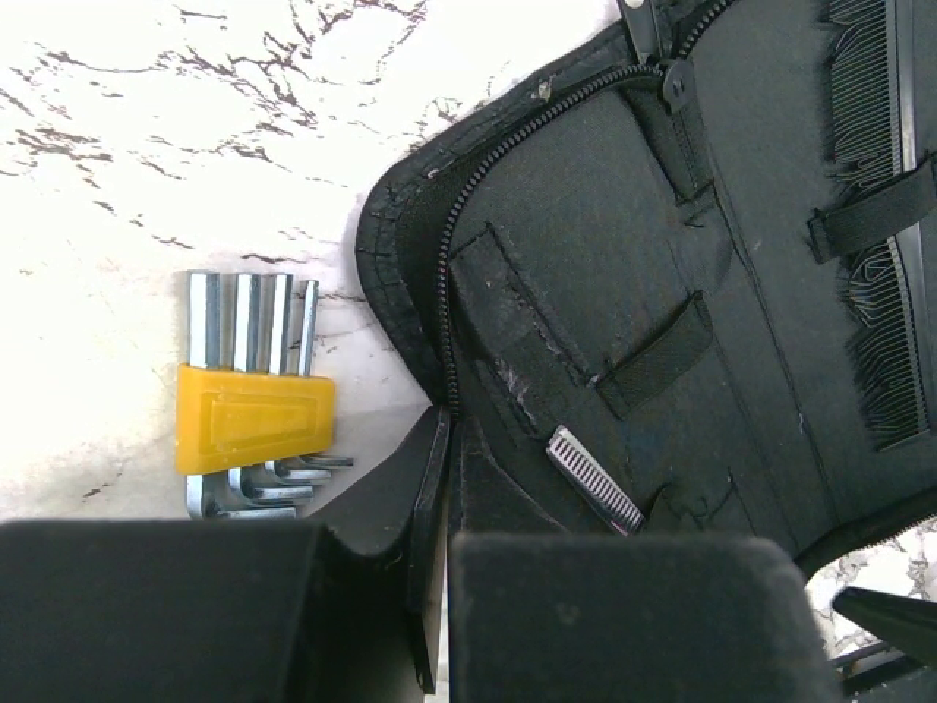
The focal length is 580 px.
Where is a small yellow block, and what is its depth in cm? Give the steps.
Pixel: (239, 418)
Edge pixels: (176, 419), (332, 427)
Apparent size = √((332 − 176)² + (427 − 419)²) = 156 px
Physical size ≈ 3.3 cm
Depth = focal length × physical size ÷ apparent size = 580 × 3.3 ÷ 156 = 12.3 cm
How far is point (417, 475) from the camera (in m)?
0.099
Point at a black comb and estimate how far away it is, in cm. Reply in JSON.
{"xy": [873, 51], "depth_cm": 15.8}
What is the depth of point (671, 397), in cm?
17.7
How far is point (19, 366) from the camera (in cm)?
11.1
